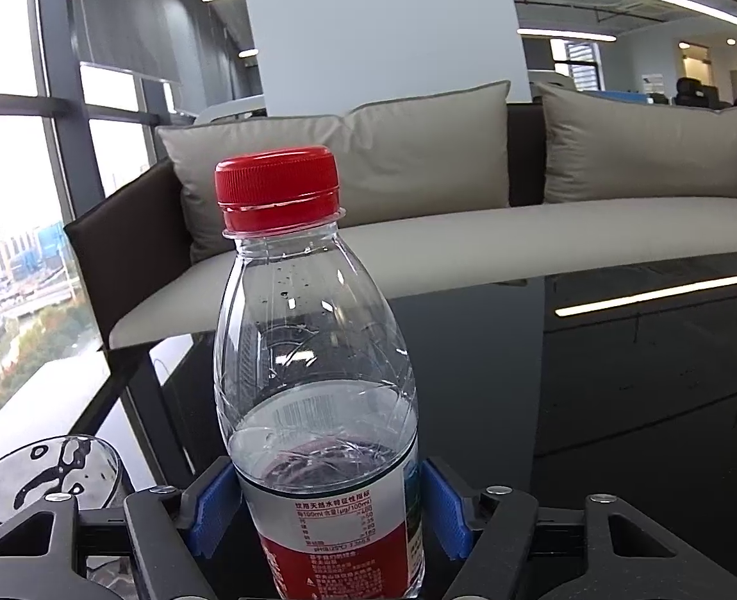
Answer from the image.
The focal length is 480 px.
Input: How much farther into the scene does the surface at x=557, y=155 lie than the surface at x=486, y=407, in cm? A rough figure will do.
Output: 97
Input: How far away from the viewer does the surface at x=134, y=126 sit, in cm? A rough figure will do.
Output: 277
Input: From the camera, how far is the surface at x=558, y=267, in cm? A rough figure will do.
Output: 83
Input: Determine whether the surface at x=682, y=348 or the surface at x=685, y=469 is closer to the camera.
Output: surface at x=685, y=469
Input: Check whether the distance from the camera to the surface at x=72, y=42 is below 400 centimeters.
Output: Yes.
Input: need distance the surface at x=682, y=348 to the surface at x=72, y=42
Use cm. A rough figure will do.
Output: 247
